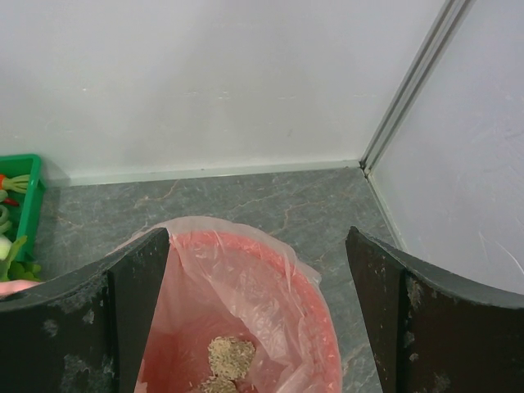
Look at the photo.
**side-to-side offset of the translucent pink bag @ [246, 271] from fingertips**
About 0.013 metres to the left.

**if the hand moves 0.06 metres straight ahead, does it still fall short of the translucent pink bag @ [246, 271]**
yep

